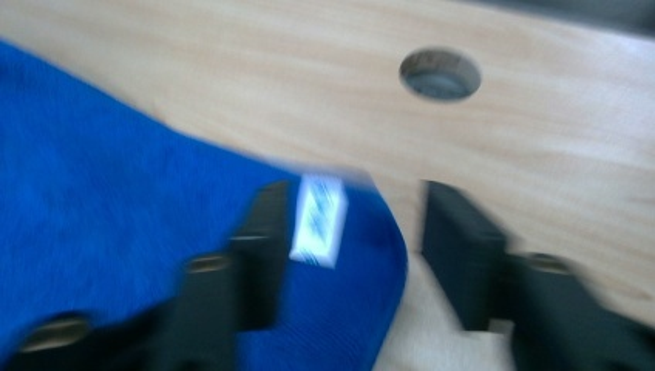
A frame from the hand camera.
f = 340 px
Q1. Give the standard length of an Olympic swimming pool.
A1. 50 metres

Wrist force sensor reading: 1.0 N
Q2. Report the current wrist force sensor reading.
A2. 1.0 N

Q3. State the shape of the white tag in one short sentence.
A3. The white tag is rectangular.

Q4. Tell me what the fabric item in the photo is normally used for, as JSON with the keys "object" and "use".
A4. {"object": "cloth", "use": "wiping, drying or covering things"}

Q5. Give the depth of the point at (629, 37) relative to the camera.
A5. 8.6 inches

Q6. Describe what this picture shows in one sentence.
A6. A blurry view between two dark gripper fingers shows a blue cloth with a small white tag lying on a light wooden surface that has a round hole in it.

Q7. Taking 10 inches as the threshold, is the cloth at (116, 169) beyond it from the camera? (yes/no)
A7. No

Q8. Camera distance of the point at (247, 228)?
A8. 2.9 inches

